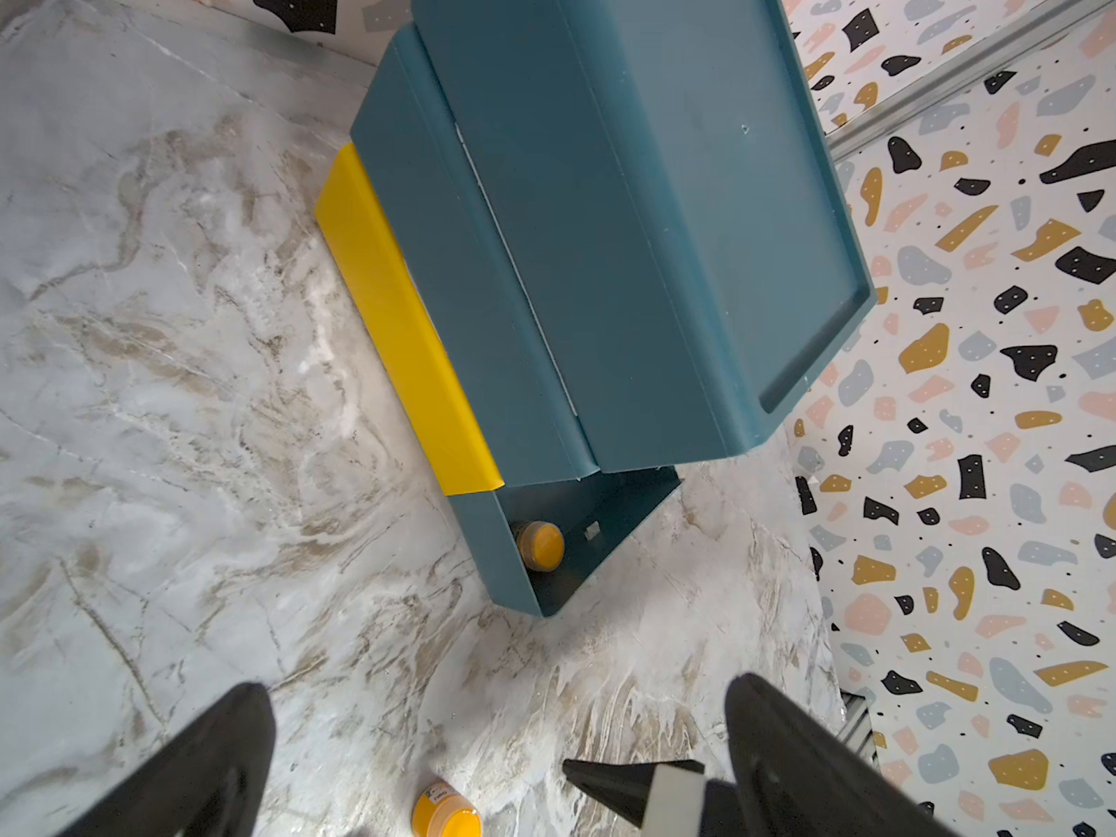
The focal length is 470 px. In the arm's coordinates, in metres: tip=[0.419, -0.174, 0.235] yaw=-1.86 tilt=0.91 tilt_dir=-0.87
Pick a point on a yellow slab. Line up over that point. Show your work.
Yellow slab: at (349, 213)
Spot straight below the gripper: (277, 615)
Error right in the picture: about 0.004 m
Error up in the picture: about 0.212 m
Picture right, in the arm's axes = (cos(yaw), sin(yaw)) = (cos(-1.86), sin(-1.86)) = (-0.285, -0.958)
Picture up, in the arm's axes = (-sin(yaw), cos(yaw)) = (0.958, -0.285)
Move = error right * picture right + error up * picture up = 0.004 * (-0.285, -0.958) + 0.212 * (0.958, -0.285) = (0.202, -0.064) m
New position = tip + move = (0.419, -0.174) + (0.202, -0.064) = (0.621, -0.238) m
Distance to move = sqrt(0.202^2 + (-0.064)^2) = 0.212 m
Lined up to begin with (within 0.02 m)? 0.212 >= 0.02, so no
